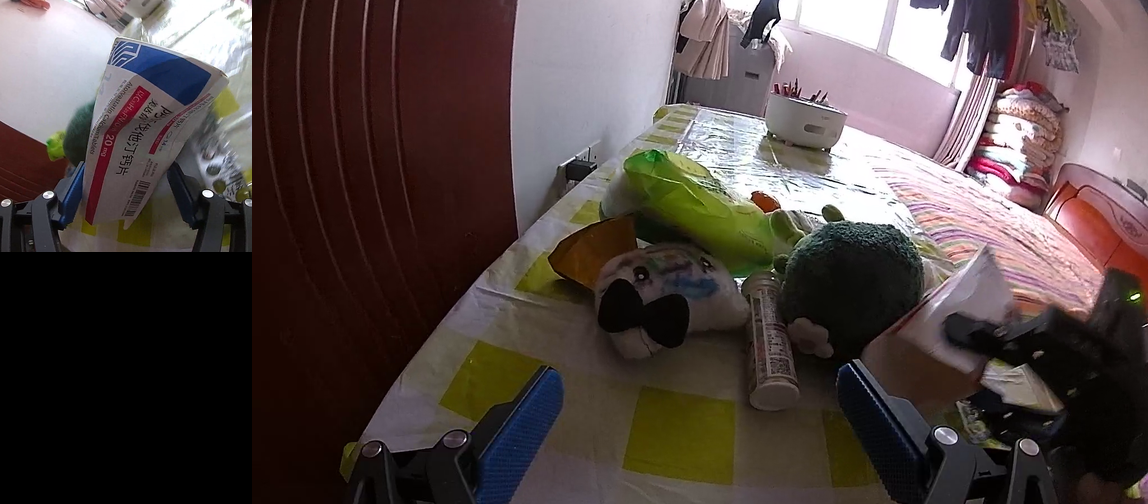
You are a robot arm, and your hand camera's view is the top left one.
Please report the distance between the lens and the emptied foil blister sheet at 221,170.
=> 0.104 metres
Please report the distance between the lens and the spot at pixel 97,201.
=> 0.097 metres
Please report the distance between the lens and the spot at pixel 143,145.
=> 0.087 metres
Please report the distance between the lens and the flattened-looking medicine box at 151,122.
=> 0.079 metres
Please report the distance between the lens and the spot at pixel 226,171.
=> 0.100 metres
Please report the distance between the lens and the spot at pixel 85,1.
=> 1.252 metres
